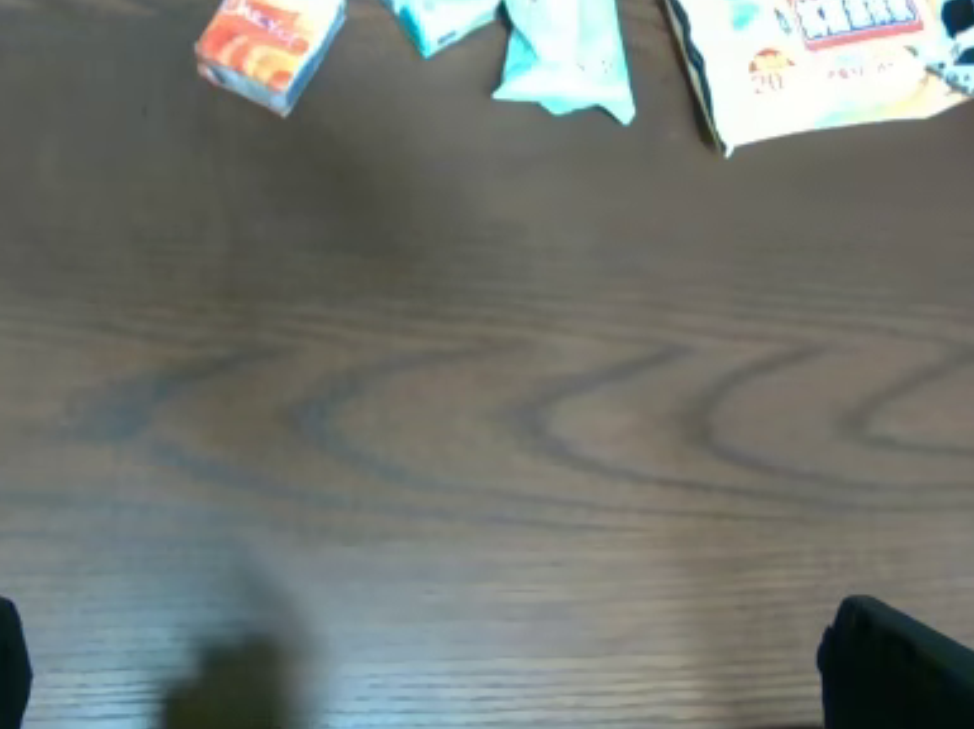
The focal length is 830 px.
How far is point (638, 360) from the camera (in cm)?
44.3
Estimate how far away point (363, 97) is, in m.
0.45
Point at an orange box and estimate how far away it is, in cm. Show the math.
Location: (277, 21)
Edges: (220, 3), (319, 59)
Size in pixels = √((319 − 220)² + (59 − 3)²) = 114 px
Actual size ≈ 5.6 cm
Depth = focal length × actual size ÷ size in pixels = 830 × 5.6 ÷ 114 = 40.8 cm
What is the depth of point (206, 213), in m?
0.42
